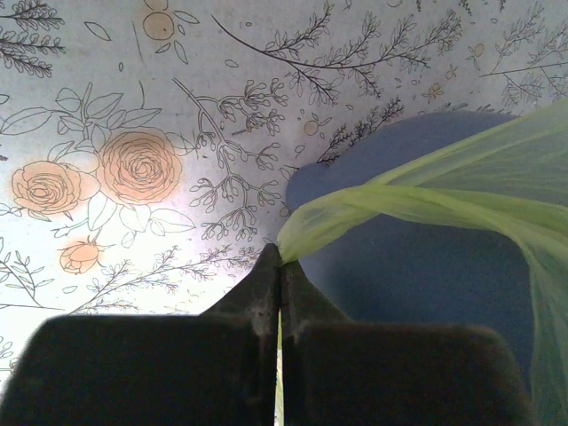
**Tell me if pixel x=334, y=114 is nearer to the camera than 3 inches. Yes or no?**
No.

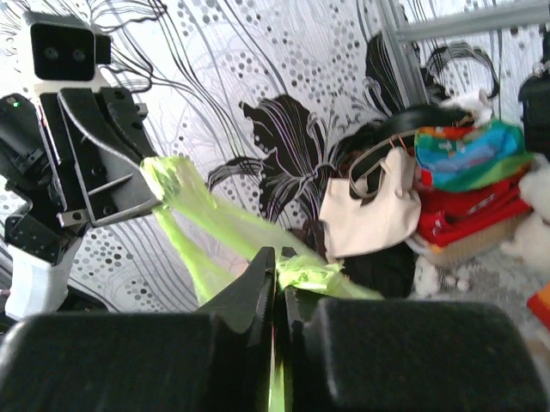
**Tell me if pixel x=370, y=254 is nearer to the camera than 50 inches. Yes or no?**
Yes.

